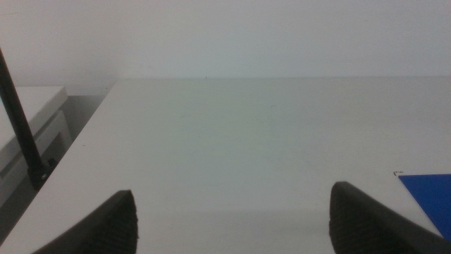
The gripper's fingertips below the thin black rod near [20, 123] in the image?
Yes.
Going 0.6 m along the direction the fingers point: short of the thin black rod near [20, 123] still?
No.
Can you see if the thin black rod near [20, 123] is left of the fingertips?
Yes.
